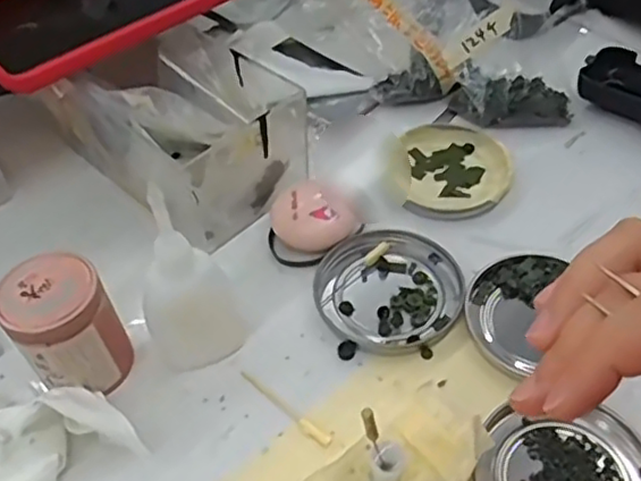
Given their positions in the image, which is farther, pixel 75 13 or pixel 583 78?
pixel 75 13

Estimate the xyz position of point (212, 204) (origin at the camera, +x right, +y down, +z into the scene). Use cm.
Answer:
(-6.2, -2.1, 39.7)

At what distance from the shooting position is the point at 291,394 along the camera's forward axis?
33.4 centimetres

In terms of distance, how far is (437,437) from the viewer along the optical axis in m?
0.28

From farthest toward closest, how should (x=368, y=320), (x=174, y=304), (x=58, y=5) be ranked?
(x=58, y=5) > (x=368, y=320) > (x=174, y=304)

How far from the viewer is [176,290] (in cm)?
31.0

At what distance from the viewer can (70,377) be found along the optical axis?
12.71 inches

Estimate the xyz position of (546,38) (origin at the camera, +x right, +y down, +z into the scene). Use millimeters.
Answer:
(187, -168, 555)

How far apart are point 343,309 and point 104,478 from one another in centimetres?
14.1

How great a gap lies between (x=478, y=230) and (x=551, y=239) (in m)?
0.04

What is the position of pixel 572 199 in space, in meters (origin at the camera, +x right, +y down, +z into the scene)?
(0.156, -0.026, 0.414)

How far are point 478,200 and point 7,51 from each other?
0.34 meters

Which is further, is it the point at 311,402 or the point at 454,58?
the point at 454,58

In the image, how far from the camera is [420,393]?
0.30m

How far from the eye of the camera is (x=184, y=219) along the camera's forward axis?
0.40m

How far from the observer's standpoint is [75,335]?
0.30 meters

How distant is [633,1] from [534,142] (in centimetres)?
18.8

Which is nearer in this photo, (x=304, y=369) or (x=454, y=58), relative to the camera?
(x=304, y=369)

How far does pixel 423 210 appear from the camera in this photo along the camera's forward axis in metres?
0.41

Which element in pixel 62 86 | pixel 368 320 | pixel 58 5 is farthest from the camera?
pixel 58 5

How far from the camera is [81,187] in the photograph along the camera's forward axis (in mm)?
443

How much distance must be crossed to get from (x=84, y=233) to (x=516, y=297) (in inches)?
10.24

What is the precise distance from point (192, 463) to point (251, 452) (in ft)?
0.09
